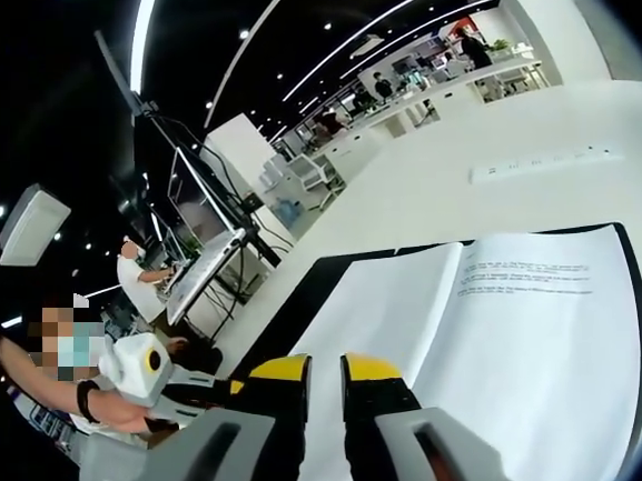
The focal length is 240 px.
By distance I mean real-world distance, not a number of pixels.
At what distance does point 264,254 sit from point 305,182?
278.9 centimetres

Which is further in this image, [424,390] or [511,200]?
[511,200]

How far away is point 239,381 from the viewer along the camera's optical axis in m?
0.29

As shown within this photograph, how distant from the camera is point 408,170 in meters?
0.53

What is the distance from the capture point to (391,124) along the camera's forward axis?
253.5 cm

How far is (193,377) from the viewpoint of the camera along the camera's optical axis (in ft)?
0.70

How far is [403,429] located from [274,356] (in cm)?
27.7

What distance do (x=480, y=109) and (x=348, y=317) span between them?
81.0 cm

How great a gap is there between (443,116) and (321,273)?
2.13 meters

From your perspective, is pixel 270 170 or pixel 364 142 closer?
pixel 364 142

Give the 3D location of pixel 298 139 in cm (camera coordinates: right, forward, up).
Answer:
(-50.9, 504.1, 233.3)

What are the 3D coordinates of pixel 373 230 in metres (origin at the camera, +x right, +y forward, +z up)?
(0.092, 0.407, 0.018)

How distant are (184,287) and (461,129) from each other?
86.6cm

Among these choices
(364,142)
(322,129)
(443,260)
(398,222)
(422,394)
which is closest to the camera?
(422,394)

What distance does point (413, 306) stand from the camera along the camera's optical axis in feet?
0.68

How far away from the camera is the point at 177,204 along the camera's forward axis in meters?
0.65

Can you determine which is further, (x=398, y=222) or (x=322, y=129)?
(x=322, y=129)

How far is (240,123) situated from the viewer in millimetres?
4205

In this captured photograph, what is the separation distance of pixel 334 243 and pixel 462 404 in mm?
384

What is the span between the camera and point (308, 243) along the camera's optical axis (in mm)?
565

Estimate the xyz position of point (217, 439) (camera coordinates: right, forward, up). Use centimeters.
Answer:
(-2.8, 4.0, -5.2)

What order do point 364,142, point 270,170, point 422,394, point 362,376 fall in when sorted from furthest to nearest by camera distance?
point 270,170 → point 364,142 → point 422,394 → point 362,376

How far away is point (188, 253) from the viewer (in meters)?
1.26
